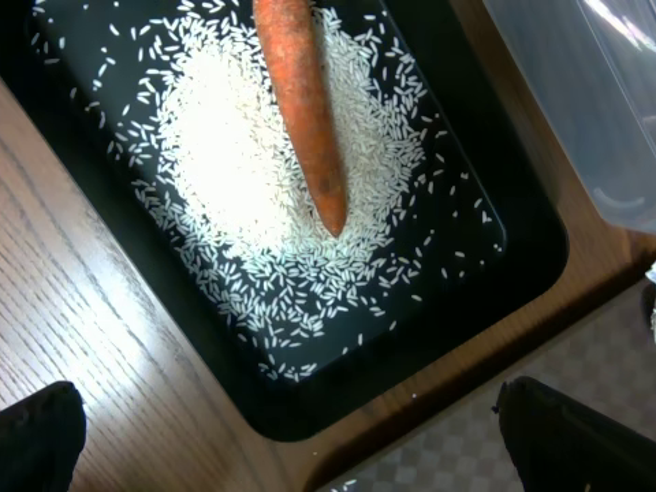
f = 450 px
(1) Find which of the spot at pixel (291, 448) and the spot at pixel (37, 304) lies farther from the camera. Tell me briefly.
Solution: The spot at pixel (291, 448) is the farther one.
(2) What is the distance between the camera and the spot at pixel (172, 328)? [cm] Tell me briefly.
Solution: The depth is 25 centimeters.
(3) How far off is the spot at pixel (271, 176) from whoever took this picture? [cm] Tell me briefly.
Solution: Depth: 24 centimeters.
